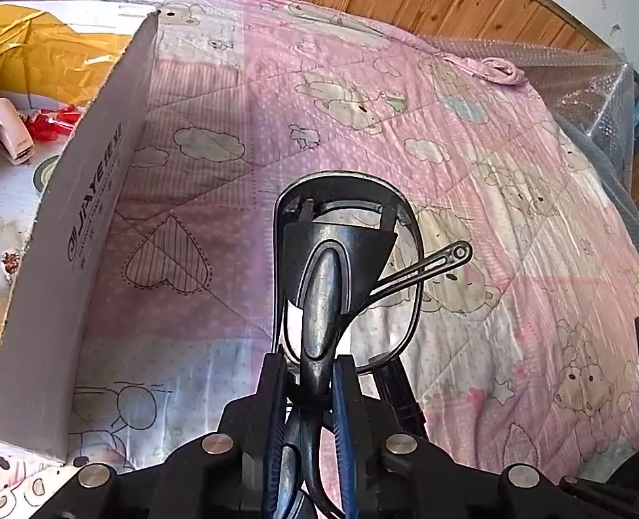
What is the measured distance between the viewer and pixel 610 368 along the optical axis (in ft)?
1.27

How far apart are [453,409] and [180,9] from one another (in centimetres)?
61.4

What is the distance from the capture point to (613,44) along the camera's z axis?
688 millimetres

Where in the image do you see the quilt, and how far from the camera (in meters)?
[504,146], 0.575 meters

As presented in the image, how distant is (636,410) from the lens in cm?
36.8

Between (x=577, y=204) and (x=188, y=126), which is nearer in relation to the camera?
(x=188, y=126)

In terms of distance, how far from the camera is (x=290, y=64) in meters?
0.49

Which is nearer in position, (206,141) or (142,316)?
(142,316)

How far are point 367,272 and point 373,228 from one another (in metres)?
0.02

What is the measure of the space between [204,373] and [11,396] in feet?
0.47

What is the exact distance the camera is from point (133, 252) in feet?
0.89

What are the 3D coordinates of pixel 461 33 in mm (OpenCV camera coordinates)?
(286, -452, 679)

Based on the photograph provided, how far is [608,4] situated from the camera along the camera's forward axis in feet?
1.96

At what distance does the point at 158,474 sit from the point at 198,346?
0.19 meters

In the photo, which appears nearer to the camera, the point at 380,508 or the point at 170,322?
the point at 380,508

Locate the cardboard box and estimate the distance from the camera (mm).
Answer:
(78, 225), 187 mm

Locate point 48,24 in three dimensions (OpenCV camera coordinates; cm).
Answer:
(-22.5, -19.9, 23.8)

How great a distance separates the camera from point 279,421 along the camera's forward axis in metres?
0.10

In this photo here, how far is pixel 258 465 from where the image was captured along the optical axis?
7.5 cm
